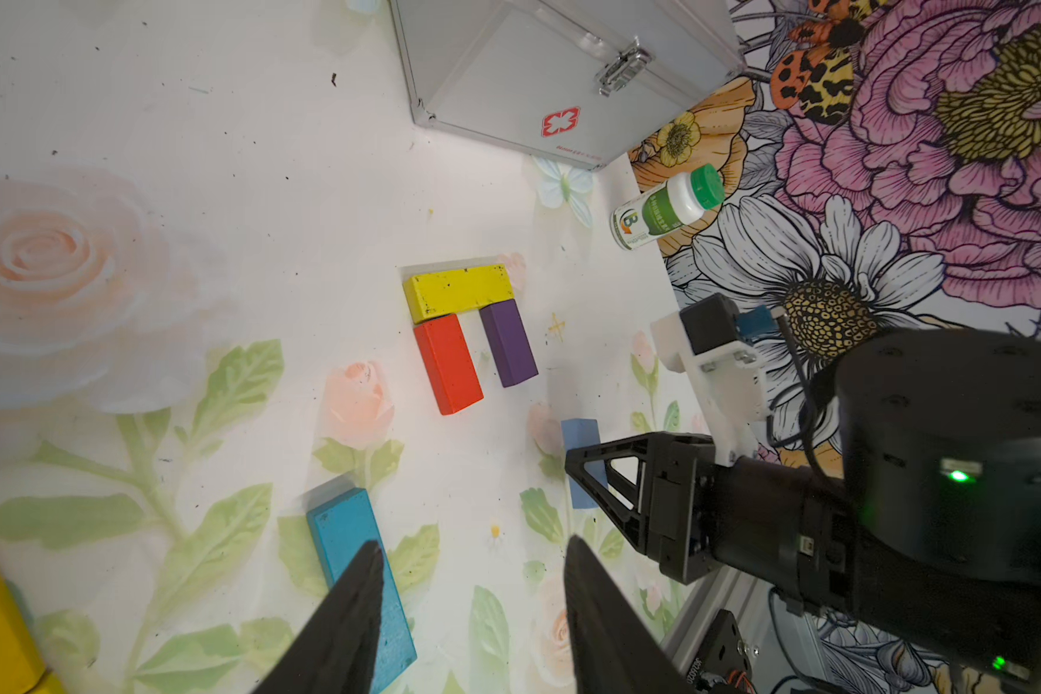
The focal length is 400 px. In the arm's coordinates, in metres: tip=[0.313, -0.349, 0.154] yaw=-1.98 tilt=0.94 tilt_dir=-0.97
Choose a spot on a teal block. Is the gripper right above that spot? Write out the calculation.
Teal block: at (348, 536)
Where the gripper would land: (319, 510)
Offset right in the picture ≈ 0.016 m
Offset up in the picture ≈ -0.013 m
Picture right, in the arm's axes = (cos(yaw), sin(yaw)) = (cos(-1.98), sin(-1.98)) = (-0.398, -0.917)
Picture up, in the arm's axes = (-sin(yaw), cos(yaw)) = (0.917, -0.398)
Move = offset right × picture right + offset up × picture up = 0.016 × (-0.398, -0.917) + (-0.013) × (0.917, -0.398) = (-0.018, -0.009) m
Goal = tip + move = (0.313, -0.349) + (-0.018, -0.009) = (0.295, -0.358) m
Distance to move = √((-0.018)² + (-0.009)²) = 0.02012 m
Lined up (within 0.02 m)? 0.02012 ≥ 0.02, so no
